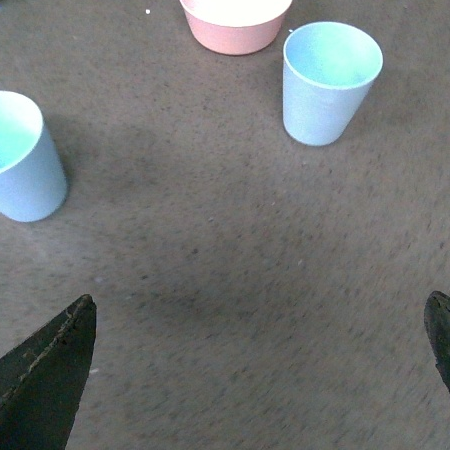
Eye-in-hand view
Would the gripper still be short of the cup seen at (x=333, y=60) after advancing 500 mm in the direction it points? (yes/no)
No
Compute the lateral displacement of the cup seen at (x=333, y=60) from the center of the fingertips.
84 mm to the right
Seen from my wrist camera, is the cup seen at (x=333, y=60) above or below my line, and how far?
13 mm up
